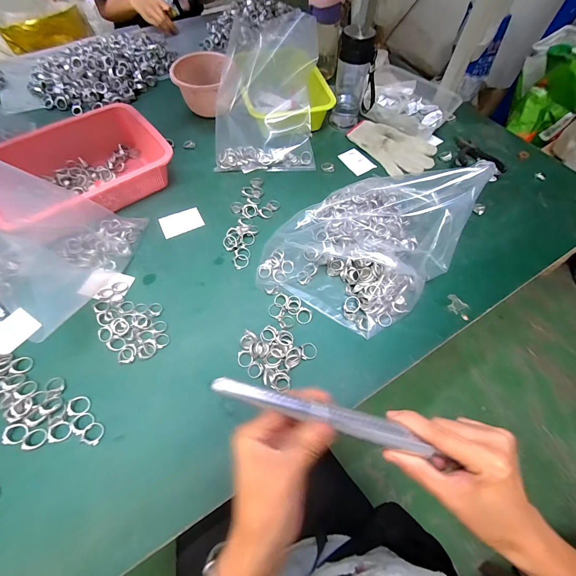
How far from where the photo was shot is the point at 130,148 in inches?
25.96

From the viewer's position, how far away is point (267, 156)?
640mm

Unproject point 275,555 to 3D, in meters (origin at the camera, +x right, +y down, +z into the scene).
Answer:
(-0.009, 0.187, 0.210)

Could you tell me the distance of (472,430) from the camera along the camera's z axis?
0.792 feet

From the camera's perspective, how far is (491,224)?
0.573 metres

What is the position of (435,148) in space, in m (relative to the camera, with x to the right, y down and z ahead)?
(0.338, -0.320, 0.685)

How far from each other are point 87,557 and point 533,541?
442 millimetres

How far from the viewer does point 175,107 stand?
74.6 centimetres

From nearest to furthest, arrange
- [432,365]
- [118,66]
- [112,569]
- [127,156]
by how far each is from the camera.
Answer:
[112,569]
[127,156]
[118,66]
[432,365]

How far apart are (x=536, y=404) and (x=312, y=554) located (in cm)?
117.1

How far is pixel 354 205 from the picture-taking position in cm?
54.4

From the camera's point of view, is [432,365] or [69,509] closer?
[69,509]

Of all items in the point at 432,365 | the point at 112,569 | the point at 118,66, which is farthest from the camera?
the point at 432,365

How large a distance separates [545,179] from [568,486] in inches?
41.64

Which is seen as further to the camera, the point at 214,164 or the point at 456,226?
the point at 214,164

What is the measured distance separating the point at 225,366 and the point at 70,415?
209 mm

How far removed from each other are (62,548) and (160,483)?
0.385 feet

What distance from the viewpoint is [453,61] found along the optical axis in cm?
68.6

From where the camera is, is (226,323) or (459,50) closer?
(226,323)

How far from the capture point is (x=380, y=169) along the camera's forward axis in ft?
2.157

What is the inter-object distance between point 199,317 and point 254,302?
0.090 meters

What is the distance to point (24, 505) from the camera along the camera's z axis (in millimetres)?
355

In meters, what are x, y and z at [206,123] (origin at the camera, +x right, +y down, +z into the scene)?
(-0.199, -0.400, 0.730)
